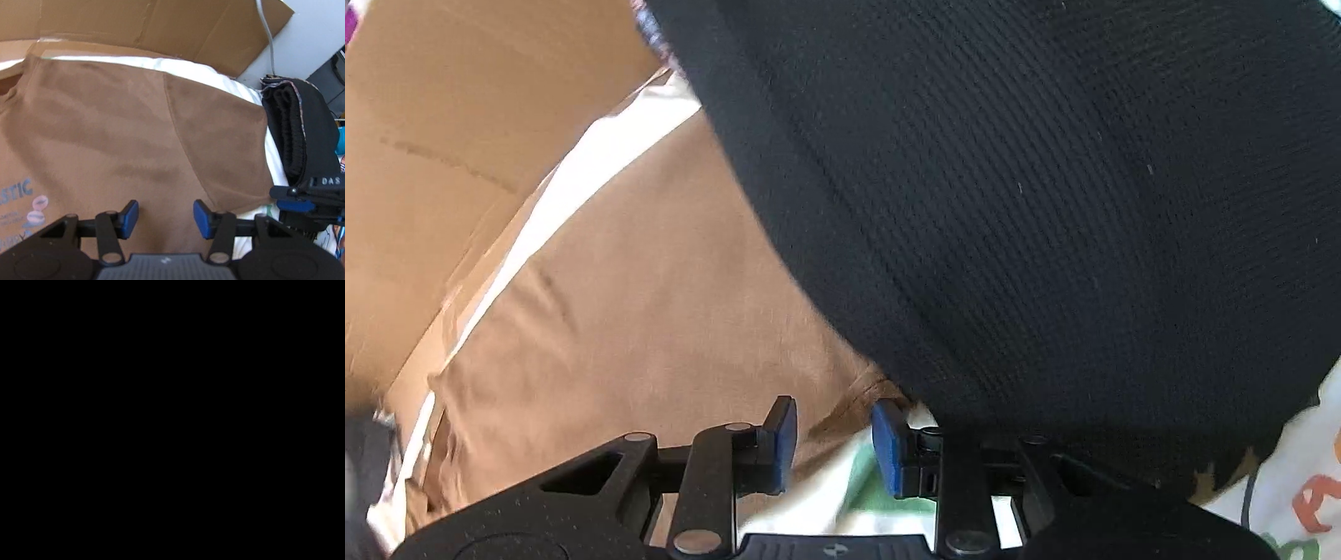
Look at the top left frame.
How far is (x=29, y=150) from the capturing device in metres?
0.153

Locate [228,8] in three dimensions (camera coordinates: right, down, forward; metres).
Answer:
(0.104, -0.248, 0.273)

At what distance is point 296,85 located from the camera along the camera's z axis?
259 mm

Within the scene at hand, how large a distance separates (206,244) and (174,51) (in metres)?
0.351

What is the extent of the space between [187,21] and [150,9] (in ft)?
0.244

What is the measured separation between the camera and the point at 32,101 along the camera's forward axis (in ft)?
0.581

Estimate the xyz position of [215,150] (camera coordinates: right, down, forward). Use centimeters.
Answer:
(5.7, 1.3, 24.4)

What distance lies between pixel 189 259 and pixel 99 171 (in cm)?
14.3

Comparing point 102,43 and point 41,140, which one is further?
point 102,43

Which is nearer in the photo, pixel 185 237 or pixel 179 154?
pixel 185 237

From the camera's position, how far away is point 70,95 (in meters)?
0.203

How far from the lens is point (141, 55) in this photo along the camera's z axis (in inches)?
12.33

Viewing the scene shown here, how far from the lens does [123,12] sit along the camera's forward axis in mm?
280

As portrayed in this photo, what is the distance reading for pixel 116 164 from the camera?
18.5cm

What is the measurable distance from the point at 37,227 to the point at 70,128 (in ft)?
0.361

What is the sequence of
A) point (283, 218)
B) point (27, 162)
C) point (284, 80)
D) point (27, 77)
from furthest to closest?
point (284, 80) > point (283, 218) > point (27, 77) > point (27, 162)

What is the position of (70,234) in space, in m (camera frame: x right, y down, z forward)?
(-0.046, 0.041, 0.066)

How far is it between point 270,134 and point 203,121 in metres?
0.147

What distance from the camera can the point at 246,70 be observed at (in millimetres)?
403

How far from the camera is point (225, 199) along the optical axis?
212 millimetres

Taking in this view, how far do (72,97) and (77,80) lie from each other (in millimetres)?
30

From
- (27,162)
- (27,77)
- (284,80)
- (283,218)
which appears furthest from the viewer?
(284,80)

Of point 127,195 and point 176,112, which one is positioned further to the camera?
point 176,112
